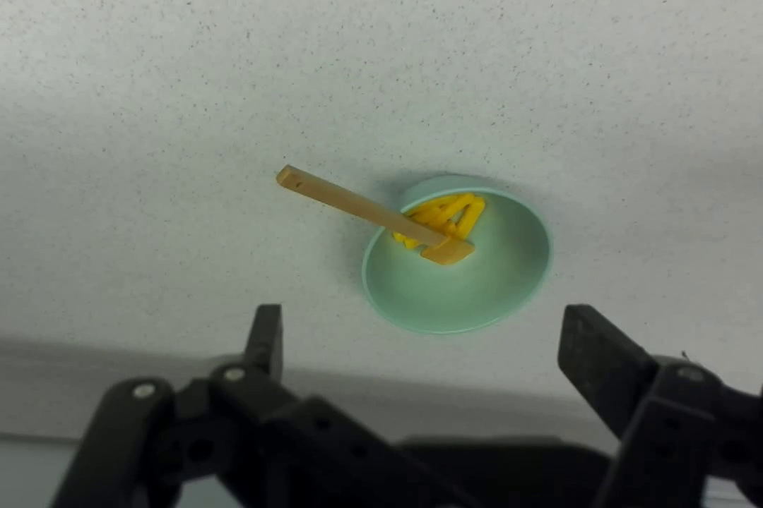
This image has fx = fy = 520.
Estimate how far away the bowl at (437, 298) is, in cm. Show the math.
Actual span: about 16.3 cm
Opposite edges: (409, 329), (505, 191)
Span in pixels = sqrt((505 - 409)^2 + (329 - 191)^2) = 168 px
Distance = focal length * actual span / span in pixels = 520 * 16.3 / 168 = 50.5 cm
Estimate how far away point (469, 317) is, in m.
0.53
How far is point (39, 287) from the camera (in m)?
0.58
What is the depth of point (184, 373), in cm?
67.3
